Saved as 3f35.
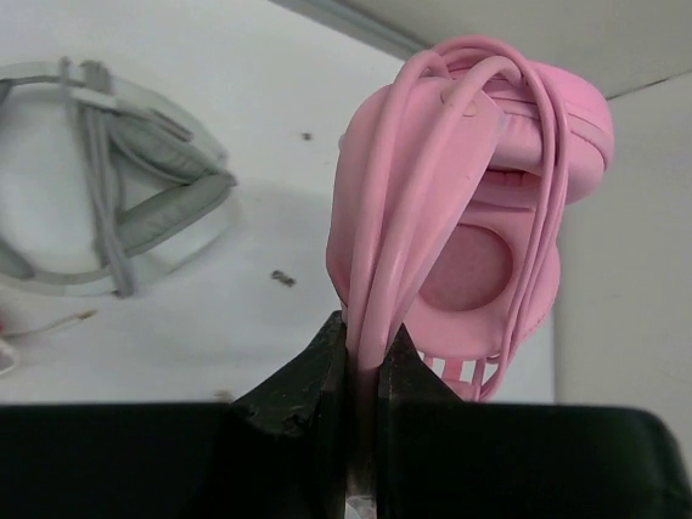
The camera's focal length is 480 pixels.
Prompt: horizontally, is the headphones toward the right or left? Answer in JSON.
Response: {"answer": "left"}

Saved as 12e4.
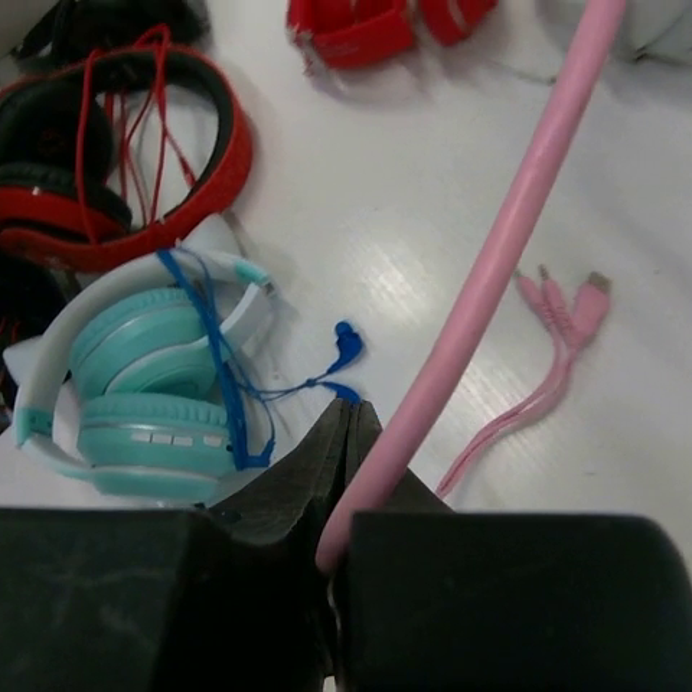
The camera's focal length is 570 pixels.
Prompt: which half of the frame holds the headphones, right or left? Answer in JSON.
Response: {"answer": "left"}

